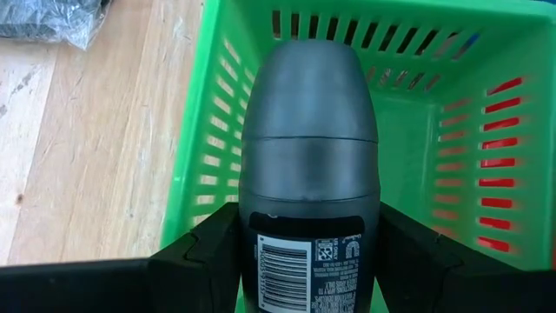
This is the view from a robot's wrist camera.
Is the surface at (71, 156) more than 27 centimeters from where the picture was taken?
no
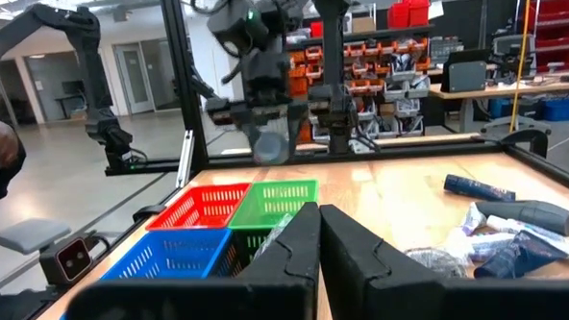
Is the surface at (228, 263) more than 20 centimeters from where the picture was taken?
yes
